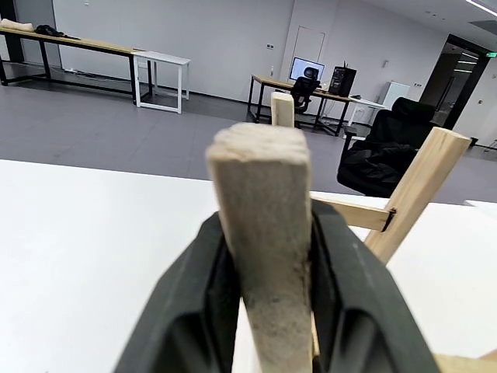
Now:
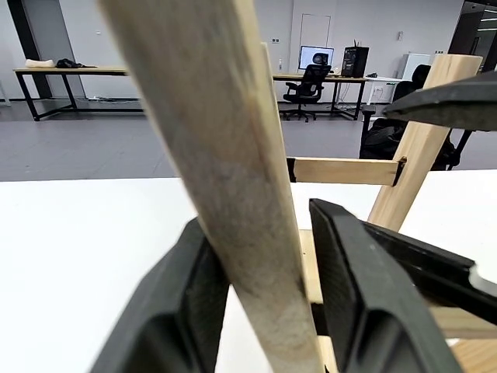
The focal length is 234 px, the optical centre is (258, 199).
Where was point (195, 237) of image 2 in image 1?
on the gripper
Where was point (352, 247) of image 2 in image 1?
on the gripper
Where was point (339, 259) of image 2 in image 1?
on the gripper
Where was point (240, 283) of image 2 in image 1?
on the gripper
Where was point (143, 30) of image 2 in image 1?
moved
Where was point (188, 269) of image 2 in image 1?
on the gripper
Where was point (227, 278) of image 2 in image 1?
on the gripper
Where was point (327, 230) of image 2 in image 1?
on the gripper
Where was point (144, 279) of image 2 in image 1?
on the gripper
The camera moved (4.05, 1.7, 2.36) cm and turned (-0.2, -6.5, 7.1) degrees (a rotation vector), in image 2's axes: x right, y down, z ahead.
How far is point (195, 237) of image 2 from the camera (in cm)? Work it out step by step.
Same point in image 1: it moves with the camera, so can't triangulate
Depth by eye ≈ 6.8 cm
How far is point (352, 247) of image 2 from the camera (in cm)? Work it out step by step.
Same point in image 1: it moves with the camera, so can't triangulate
Depth by eye ≈ 6.2 cm
